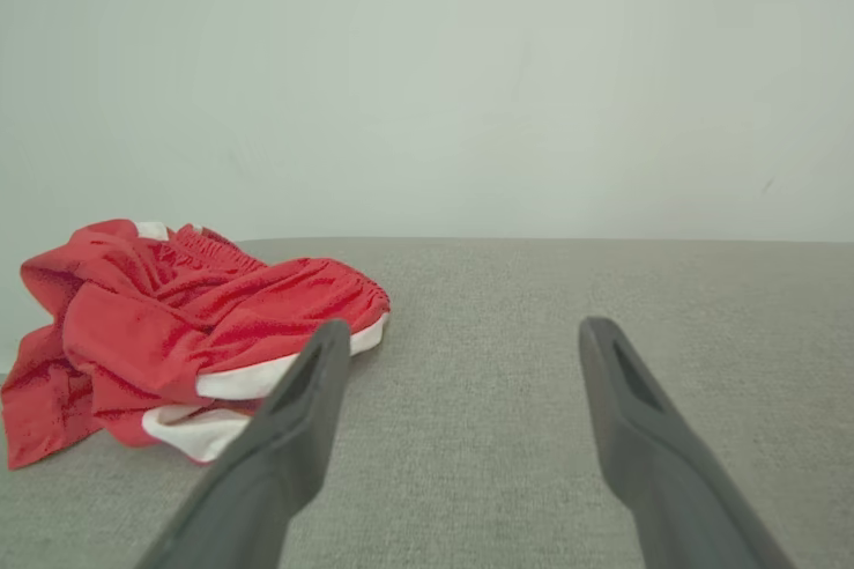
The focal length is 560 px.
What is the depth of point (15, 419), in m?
0.274
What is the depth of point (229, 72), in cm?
58.6
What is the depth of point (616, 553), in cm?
21.6
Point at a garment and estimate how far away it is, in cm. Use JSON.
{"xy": [183, 326], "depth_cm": 28.8}
